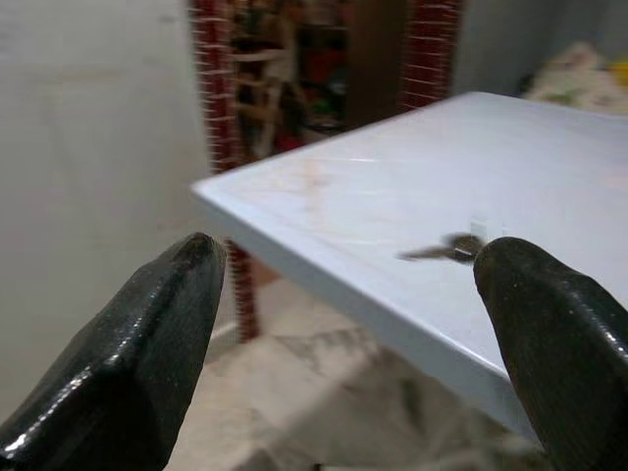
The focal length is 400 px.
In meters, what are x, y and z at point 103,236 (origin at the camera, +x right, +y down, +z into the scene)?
(-0.449, 0.016, 0.846)

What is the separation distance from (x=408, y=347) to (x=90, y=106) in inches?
30.57

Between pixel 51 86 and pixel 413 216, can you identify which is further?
pixel 51 86

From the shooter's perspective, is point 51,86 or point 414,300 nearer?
point 414,300

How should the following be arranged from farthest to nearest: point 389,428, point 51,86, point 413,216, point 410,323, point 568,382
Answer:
point 389,428
point 51,86
point 413,216
point 410,323
point 568,382

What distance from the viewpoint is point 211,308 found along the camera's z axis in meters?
0.092

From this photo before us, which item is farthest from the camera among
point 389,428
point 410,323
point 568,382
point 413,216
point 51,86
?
point 389,428

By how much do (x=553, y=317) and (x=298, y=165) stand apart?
513 mm

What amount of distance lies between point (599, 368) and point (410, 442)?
3.198 ft

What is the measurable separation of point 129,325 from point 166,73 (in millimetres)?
879

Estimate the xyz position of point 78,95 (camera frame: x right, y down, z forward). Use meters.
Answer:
(-0.458, -0.259, 0.767)

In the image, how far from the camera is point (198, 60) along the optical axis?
831 mm

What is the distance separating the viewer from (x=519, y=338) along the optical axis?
8.2 cm

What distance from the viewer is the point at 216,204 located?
467 millimetres

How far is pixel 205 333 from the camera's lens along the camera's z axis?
88 mm

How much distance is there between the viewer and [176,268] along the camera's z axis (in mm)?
76

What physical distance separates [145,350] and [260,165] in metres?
0.525

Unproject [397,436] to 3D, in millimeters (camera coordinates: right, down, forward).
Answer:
(195, 479, 913)

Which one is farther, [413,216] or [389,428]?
[389,428]

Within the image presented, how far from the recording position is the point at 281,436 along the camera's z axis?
934 millimetres

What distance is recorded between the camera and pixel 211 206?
0.468 m

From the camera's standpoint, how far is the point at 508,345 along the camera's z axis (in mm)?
87
